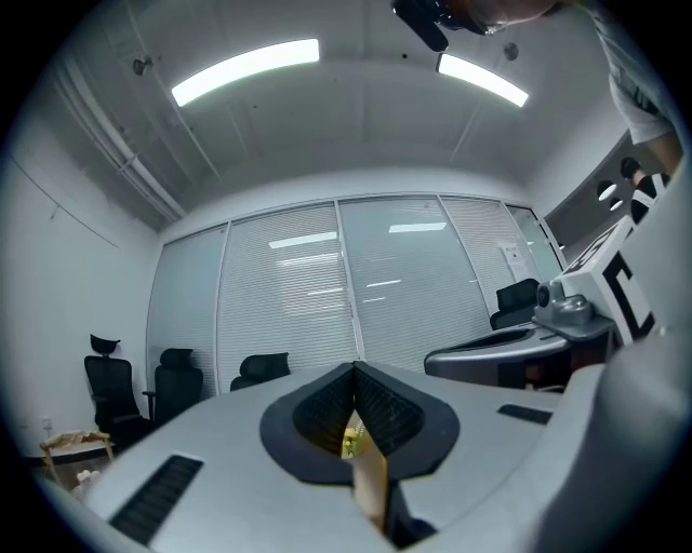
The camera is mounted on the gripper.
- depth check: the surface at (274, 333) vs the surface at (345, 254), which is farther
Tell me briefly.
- The more distant is the surface at (345, 254).
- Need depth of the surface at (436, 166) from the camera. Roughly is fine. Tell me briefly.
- It's roughly 170 cm from the lens.
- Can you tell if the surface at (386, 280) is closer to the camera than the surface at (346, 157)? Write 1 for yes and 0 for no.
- 1
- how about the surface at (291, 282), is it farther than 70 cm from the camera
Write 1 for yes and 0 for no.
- 1
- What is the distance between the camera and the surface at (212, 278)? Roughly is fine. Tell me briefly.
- It's roughly 117 cm from the lens.
